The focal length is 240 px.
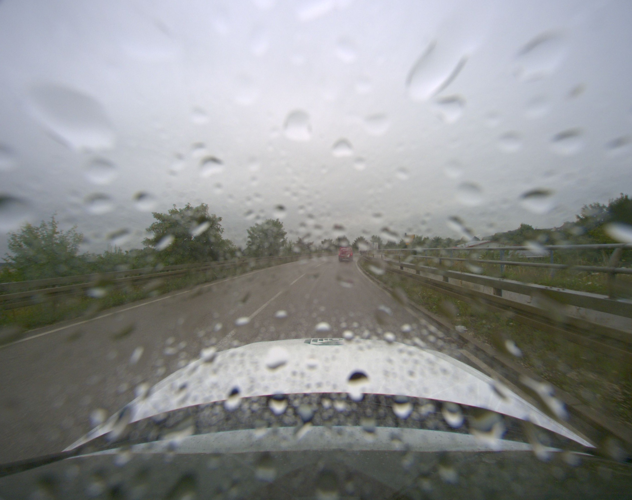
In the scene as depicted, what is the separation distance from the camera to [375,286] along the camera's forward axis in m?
9.82

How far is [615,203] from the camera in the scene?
78.4 feet

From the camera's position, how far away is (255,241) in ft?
105

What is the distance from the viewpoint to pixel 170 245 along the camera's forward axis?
1636 centimetres

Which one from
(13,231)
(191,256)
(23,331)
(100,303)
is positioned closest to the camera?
(23,331)

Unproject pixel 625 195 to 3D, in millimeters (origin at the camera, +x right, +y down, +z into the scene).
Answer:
(31471, -5375, 24405)

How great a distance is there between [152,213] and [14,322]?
13.0 metres

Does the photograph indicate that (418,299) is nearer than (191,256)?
Yes

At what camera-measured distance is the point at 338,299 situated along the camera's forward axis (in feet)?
23.8

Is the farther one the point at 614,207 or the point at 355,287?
the point at 614,207

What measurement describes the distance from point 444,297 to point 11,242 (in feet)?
52.4

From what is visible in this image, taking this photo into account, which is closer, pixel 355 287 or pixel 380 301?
pixel 380 301

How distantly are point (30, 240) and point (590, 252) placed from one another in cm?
3894

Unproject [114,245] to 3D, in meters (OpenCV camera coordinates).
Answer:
(-10.50, -0.17, 12.04)

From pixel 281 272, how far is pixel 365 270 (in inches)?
225

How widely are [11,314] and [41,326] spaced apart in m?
0.51

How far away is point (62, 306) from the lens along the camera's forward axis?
543 centimetres

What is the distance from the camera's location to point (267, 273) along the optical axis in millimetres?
15712

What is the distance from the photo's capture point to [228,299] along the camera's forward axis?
7370 mm

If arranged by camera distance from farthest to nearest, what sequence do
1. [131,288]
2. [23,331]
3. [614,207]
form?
1. [614,207]
2. [131,288]
3. [23,331]

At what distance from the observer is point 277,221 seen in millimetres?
34110

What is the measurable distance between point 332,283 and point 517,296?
700cm

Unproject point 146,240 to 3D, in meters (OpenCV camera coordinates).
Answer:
(-12.22, -0.55, 16.60)
